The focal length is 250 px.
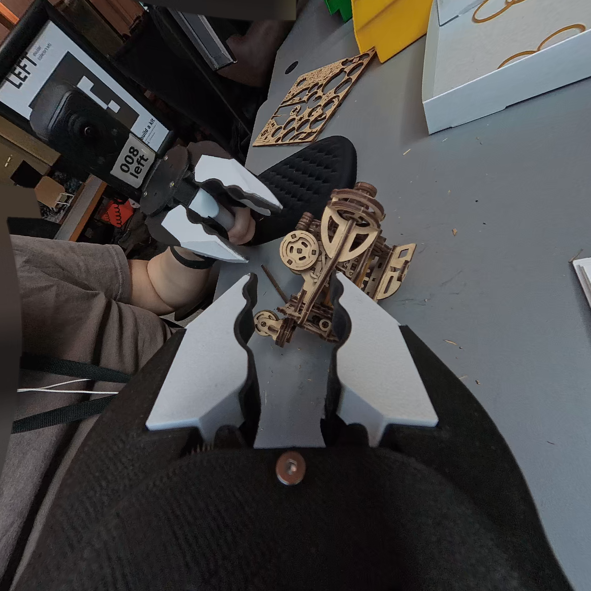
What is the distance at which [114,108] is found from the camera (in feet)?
1.986

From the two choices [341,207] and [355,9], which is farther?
[355,9]

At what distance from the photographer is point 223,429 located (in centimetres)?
6.0

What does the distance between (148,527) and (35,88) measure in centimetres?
83.7

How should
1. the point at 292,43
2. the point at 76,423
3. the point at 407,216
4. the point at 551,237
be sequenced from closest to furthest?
the point at 551,237, the point at 407,216, the point at 76,423, the point at 292,43

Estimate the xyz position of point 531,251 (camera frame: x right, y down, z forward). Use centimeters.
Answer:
(15.0, -2.8, 15.7)

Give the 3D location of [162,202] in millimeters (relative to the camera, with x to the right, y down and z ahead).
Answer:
(-117, -82, 219)

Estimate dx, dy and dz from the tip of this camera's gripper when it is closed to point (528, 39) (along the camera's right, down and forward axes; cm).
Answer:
(20.9, -21.5, 6.8)

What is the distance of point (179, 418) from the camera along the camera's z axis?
0.063 m

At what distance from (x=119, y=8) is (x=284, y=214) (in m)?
6.795

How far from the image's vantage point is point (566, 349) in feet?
0.430

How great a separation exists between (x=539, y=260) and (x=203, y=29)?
69.0 centimetres

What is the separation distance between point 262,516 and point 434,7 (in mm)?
455

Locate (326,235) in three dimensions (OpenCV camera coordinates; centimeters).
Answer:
(1.8, -3.4, 13.9)

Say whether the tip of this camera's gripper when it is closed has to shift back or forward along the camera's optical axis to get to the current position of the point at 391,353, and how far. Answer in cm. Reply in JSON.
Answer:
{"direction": "back", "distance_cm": 7.1}

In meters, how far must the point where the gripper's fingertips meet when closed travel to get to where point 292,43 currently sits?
0.770

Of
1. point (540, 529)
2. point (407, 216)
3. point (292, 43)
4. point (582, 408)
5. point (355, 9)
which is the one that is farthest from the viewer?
point (292, 43)

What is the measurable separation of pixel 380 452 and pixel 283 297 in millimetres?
214

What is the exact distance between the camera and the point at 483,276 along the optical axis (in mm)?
167

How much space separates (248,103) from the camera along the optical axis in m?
0.786

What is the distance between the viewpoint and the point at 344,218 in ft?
0.459

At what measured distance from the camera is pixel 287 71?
1.821 feet

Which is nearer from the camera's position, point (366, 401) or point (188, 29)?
point (366, 401)

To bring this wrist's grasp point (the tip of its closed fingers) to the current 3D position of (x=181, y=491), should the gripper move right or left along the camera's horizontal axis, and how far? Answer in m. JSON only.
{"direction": "left", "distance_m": 0.020}

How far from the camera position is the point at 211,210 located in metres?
0.241

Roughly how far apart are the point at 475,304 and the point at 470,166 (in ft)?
0.405

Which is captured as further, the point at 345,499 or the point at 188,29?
the point at 188,29
